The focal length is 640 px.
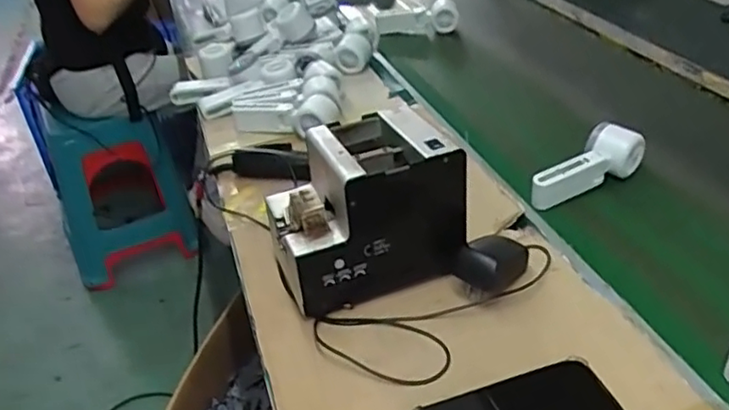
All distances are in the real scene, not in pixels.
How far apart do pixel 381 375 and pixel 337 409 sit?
0.05 m

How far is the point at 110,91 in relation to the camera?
2.17 m

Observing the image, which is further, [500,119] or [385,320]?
[500,119]

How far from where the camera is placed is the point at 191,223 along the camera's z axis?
2.39 m

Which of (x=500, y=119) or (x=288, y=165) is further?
(x=500, y=119)

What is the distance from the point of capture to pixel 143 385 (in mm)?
1820

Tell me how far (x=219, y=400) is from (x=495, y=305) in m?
0.68

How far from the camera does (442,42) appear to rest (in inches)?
57.12

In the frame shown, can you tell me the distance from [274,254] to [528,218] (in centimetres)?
29.9

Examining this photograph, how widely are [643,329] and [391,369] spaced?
0.24 meters

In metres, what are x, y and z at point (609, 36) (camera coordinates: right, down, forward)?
(0.508, -0.350, 1.327)

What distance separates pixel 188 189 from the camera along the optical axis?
2411 mm

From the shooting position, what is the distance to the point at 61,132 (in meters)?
2.18

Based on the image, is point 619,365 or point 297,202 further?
point 297,202

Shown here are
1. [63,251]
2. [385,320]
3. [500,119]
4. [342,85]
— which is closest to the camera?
[385,320]

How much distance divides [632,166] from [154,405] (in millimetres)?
1396

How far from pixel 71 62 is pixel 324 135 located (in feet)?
6.25

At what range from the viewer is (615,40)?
4.311 feet

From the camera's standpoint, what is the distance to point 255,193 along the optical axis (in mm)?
876

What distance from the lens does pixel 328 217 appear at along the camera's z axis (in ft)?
2.17

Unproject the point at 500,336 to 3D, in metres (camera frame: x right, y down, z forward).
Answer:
(0.129, 0.125, 0.605)

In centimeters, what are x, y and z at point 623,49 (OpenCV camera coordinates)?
(50.8, -30.5, 125.2)

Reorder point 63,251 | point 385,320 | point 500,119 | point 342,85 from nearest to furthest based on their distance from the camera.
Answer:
point 385,320, point 342,85, point 500,119, point 63,251
